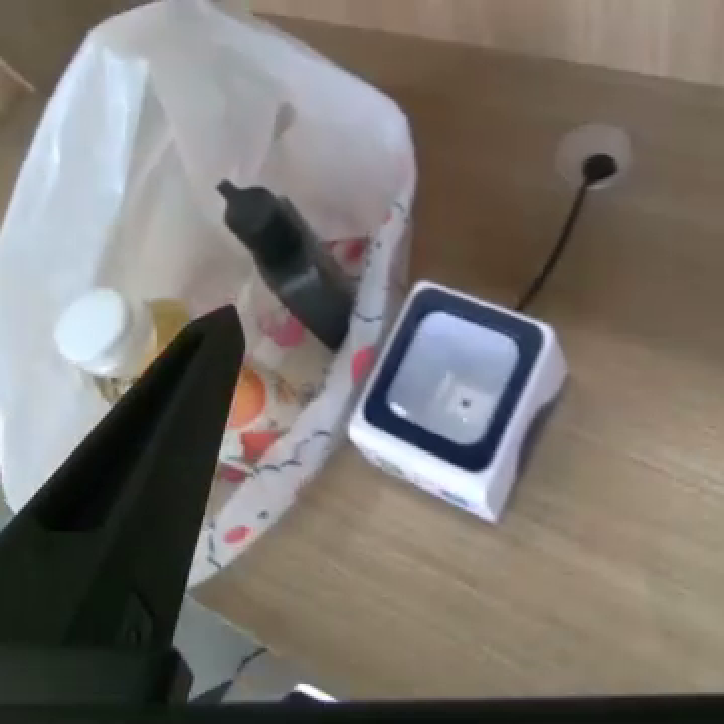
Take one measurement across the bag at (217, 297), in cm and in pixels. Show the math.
True span ≈ 21.0 cm
Opposite edges: (9, 211), (371, 362)
Span in the image = √((371 − 9)² + (362 − 211)²) = 392 px
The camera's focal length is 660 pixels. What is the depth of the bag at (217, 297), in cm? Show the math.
Depth = focal length × true span / span in the image = 660 × 21.0 / 392 = 35.4 cm
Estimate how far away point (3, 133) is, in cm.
65.1
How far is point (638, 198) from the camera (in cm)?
45.4
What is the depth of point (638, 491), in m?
0.373
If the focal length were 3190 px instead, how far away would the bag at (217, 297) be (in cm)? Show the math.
Depth = focal length × true span / span in the image = 3190 × 21.0 / 392 = 170.9 cm
